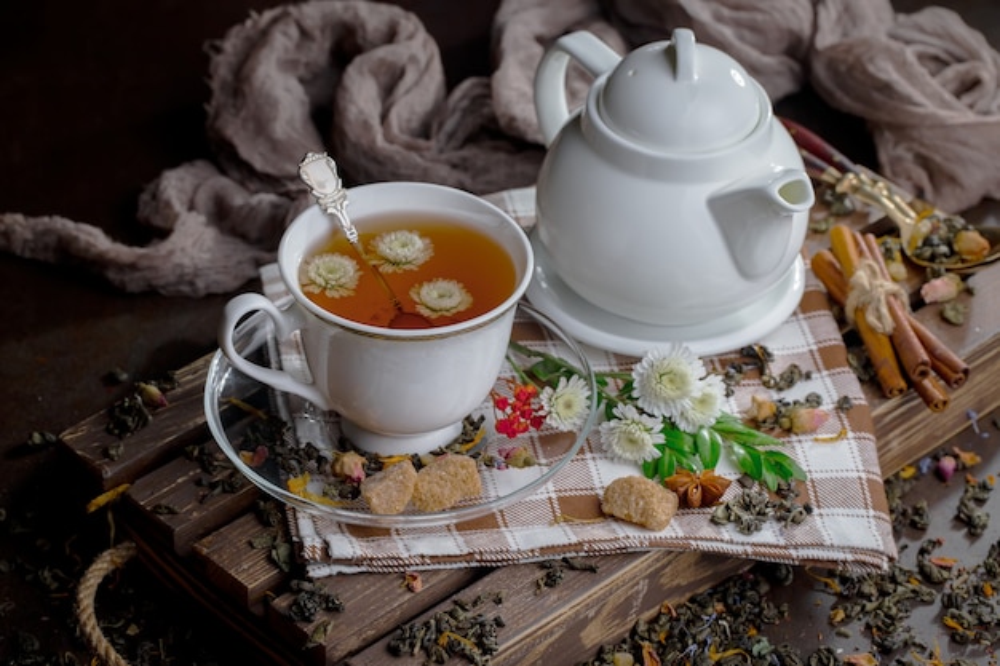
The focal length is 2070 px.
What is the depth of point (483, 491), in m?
0.802
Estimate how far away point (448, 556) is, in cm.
78.6
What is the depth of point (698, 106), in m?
0.819
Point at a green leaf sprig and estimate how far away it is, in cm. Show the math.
Pixel: (679, 441)
Endpoints: (513, 361), (804, 479)
Span in pixels = √((804 − 513)² + (479 − 361)²) = 314 px
True span ≈ 12.6 cm
Distance = focal length × true span ÷ span in pixels = 2070 × 12.6 ÷ 314 = 83.1 cm
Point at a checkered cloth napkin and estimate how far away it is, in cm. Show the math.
Pixel: (692, 529)
Endpoints: (299, 543), (874, 443)
Span in pixels = √((874 − 299)² + (543 − 443)²) = 584 px
True span ≈ 22.8 cm
Distance = focal length × true span ÷ span in pixels = 2070 × 22.8 ÷ 584 = 80.8 cm
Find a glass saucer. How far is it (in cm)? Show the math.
Pixel: (323, 428)
Endpoints: (208, 425), (588, 432)
Span in pixels = √((588 − 208)² + (432 − 425)²) = 380 px
True span ≈ 15.1 cm
Distance = focal length × true span ÷ span in pixels = 2070 × 15.1 ÷ 380 = 82.3 cm
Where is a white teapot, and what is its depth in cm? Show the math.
Pixel: (666, 186)
Endpoints: (574, 32), (743, 342)
Span in pixels = √((743 − 574)² + (342 − 32)²) = 353 px
True span ≈ 14.3 cm
Distance = focal length × true span ÷ span in pixels = 2070 × 14.3 ÷ 353 = 83.9 cm
